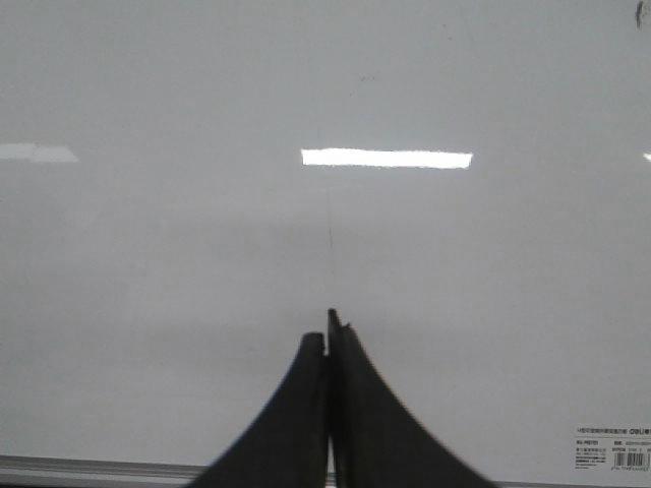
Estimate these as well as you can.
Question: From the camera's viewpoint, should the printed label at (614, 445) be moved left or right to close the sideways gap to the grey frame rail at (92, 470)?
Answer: Left.

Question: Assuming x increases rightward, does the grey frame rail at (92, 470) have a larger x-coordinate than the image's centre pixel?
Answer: No.

